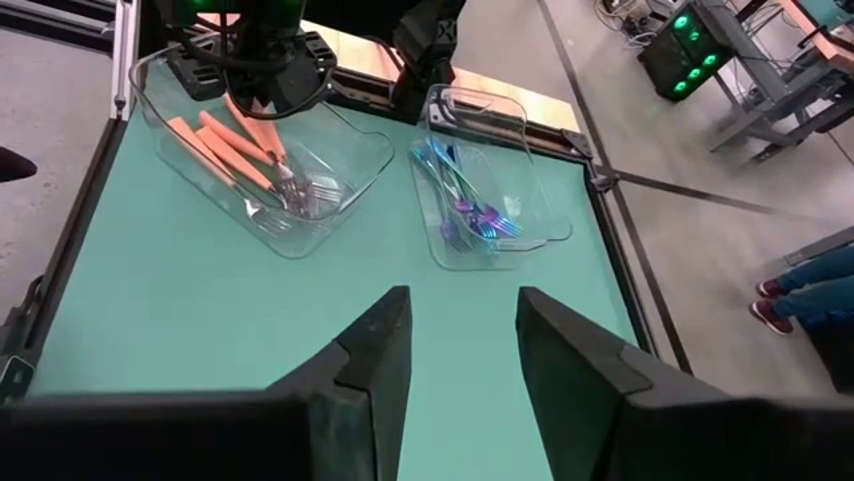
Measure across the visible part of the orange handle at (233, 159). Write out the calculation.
Real size ≈ 11.6 cm
Opposite edges: (199, 130), (268, 189)
Size in pixels = √((268 − 199)² + (189 − 130)²) = 91 px
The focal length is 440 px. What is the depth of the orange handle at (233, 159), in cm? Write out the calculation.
Depth = focal length × real size / size in pixels = 440 × 11.6 / 91 = 56.1 cm
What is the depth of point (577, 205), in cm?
77.2
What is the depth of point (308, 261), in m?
0.520
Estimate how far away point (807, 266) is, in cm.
216.0
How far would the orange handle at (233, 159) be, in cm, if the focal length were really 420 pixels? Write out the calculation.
Depth = focal length × real size / size in pixels = 420 × 11.6 / 91 = 53.5 cm
